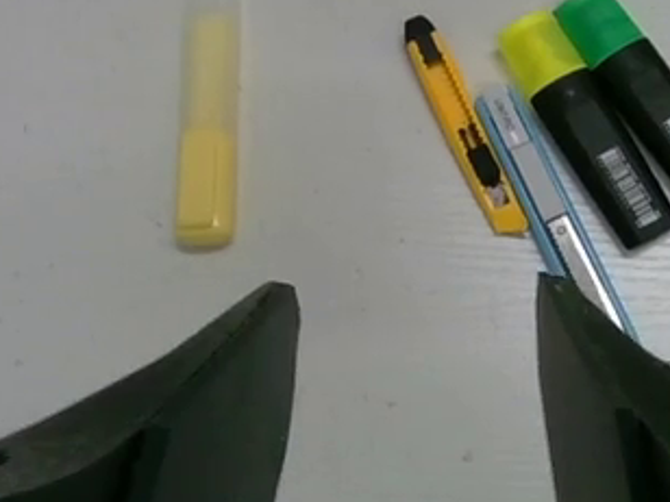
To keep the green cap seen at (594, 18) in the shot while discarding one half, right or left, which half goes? Left.
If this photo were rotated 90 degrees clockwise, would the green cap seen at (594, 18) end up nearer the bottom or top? Bottom.
